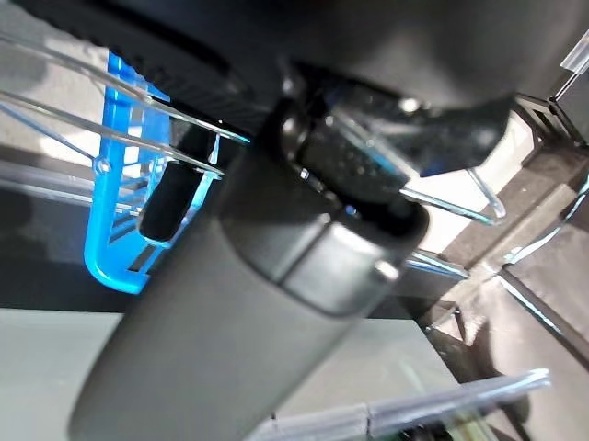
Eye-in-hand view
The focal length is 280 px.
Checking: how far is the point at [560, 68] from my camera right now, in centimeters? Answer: The depth is 61.2 centimeters.
